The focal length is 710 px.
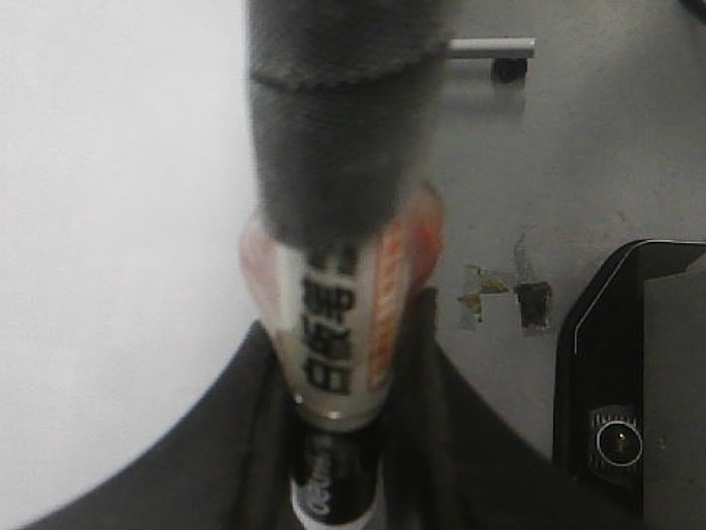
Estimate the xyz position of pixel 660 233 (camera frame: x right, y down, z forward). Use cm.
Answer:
(47.3, -4.9, 111.3)

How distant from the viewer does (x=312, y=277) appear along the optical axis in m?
0.087

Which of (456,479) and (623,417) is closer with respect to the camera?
(456,479)

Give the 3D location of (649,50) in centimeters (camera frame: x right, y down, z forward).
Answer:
(50.1, -36.2, 119.7)

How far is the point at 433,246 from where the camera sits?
11.6 centimetres

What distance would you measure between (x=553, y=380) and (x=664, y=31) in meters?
0.620

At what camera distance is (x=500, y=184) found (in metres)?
1.191

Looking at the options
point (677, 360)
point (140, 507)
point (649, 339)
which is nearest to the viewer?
point (140, 507)

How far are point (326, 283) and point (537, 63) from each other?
1.245 metres

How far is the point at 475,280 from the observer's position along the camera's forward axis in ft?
3.793

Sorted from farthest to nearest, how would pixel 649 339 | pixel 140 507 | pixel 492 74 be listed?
pixel 492 74, pixel 649 339, pixel 140 507

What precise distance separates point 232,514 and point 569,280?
111.5 centimetres

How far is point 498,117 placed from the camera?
1222mm

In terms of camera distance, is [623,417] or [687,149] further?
[687,149]

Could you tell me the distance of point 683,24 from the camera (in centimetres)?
119.6

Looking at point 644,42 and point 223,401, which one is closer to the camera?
point 223,401

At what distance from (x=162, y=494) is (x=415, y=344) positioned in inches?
1.80

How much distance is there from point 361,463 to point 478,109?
1.182 metres

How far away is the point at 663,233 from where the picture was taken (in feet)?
3.650

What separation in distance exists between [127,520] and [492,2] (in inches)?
53.18

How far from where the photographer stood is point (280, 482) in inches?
3.69

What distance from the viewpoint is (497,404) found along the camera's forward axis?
110.5cm

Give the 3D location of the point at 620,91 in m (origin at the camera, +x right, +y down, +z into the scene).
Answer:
(0.448, -0.291, 1.190)
